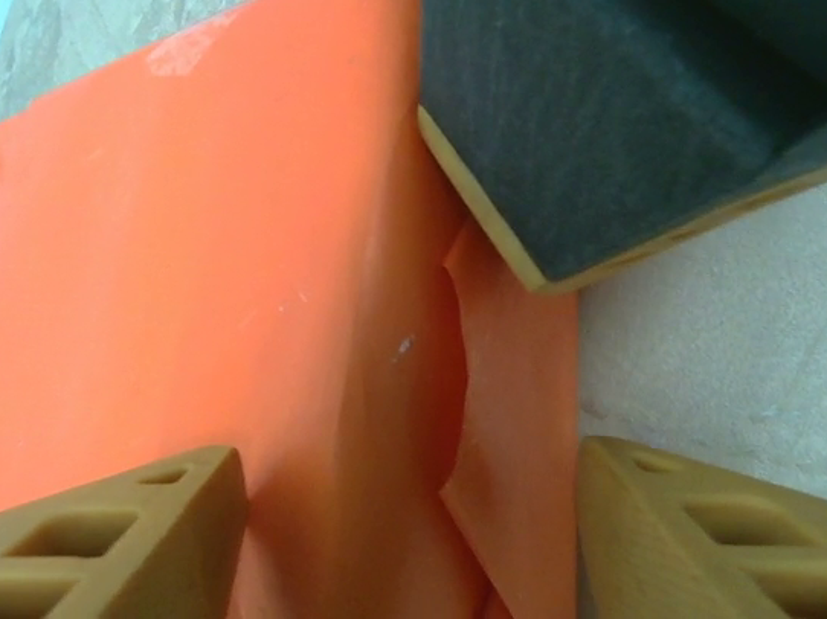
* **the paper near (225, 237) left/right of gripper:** Left.
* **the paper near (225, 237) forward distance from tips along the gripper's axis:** 1.3 inches.
